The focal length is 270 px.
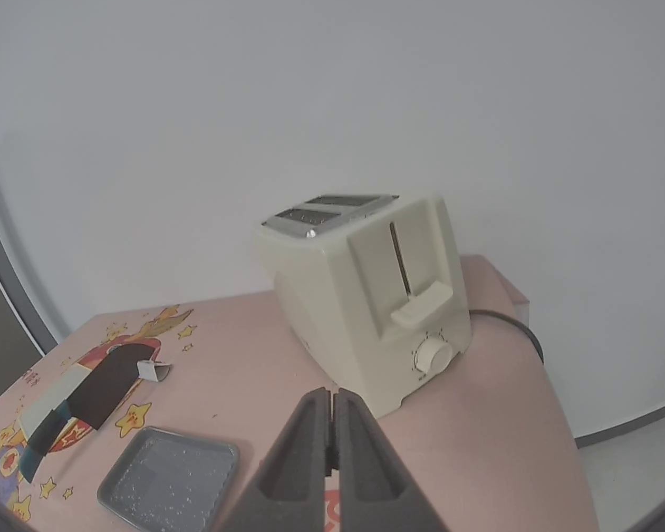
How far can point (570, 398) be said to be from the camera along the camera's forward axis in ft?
1.529

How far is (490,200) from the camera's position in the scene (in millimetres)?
361

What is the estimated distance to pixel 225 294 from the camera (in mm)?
544

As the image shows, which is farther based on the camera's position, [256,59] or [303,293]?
[256,59]

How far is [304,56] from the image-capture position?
0.315m

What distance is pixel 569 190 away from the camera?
12.40 inches

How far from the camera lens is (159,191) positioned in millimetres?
471

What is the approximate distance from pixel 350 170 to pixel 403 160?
7.8 cm

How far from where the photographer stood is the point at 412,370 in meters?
0.208

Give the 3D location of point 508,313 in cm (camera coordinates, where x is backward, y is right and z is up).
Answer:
(-26.8, 19.2, -5.5)

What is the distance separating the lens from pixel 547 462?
130mm

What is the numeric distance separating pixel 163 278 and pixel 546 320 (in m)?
0.799

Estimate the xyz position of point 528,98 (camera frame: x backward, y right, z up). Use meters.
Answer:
(-0.280, 0.265, 0.223)

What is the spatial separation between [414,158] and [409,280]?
235 mm

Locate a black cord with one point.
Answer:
(525, 329)

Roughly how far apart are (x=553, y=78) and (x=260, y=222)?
0.444m

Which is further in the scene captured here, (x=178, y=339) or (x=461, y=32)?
(x=178, y=339)

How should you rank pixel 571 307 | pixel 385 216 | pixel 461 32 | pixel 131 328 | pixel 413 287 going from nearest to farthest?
pixel 385 216 → pixel 413 287 → pixel 461 32 → pixel 571 307 → pixel 131 328
